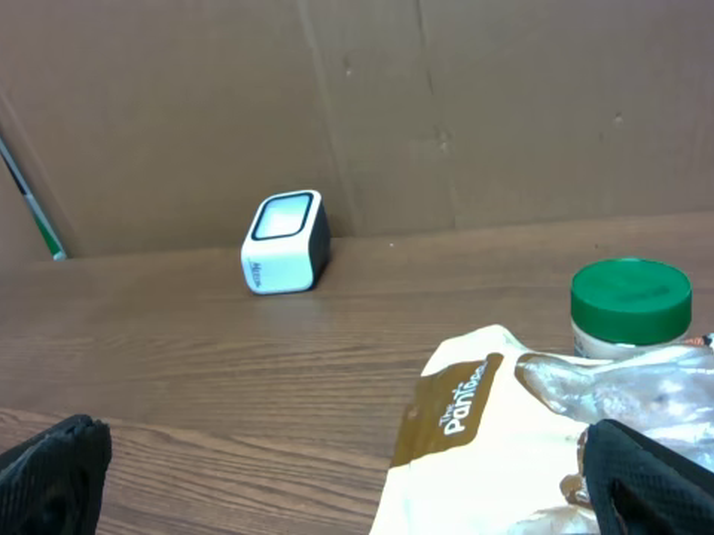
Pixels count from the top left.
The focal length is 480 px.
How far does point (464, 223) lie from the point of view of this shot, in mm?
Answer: 642 millimetres
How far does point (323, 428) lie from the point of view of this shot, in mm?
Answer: 366 millimetres
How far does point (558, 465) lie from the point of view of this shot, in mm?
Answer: 208 millimetres
